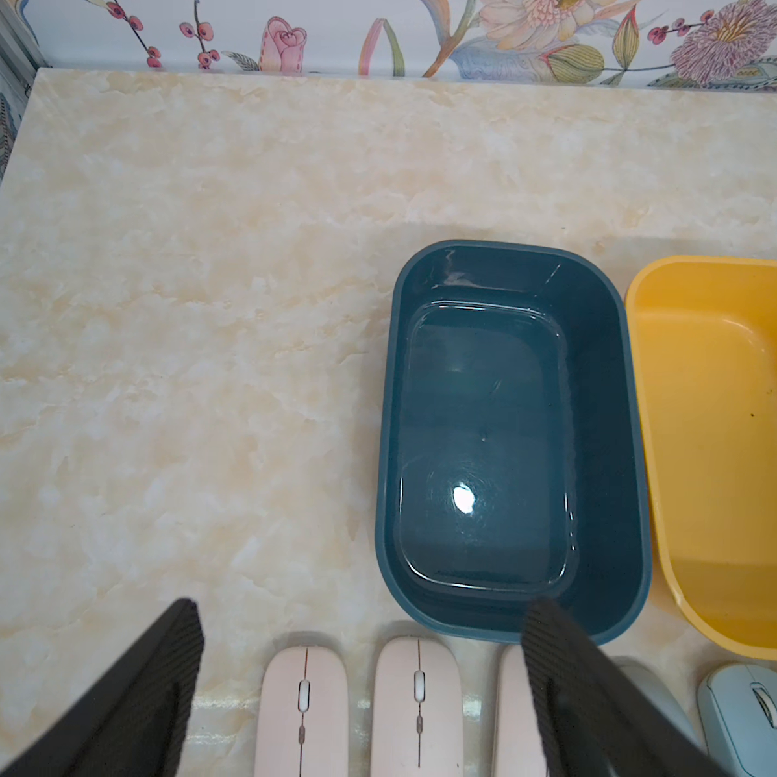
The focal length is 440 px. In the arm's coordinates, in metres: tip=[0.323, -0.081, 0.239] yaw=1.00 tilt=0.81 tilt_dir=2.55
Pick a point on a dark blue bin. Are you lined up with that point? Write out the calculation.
Dark blue bin: at (511, 510)
Going straight down, the gripper lands at: (358, 569)
Offset right in the picture ≈ 0.114 m
Offset up in the picture ≈ 0.037 m
Picture right, in the arm's axes = (cos(yaw), sin(yaw)) = (cos(1.00), sin(1.00)) = (0.540, 0.841)
Picture up, in the arm's axes = (-sin(yaw), cos(yaw)) = (-0.841, 0.540)
Move = offset right · picture right + offset up · picture up = 0.114 · (0.540, 0.841) + 0.037 · (-0.841, 0.540) = (0.030, 0.116) m
Target = tip + move = (0.323, -0.081) + (0.030, 0.116) = (0.353, 0.035) m
Length of the move = √(0.030² + 0.116²) = 0.120 m
Lined up (within 0.02 m)? 0.120 ≥ 0.02, so no
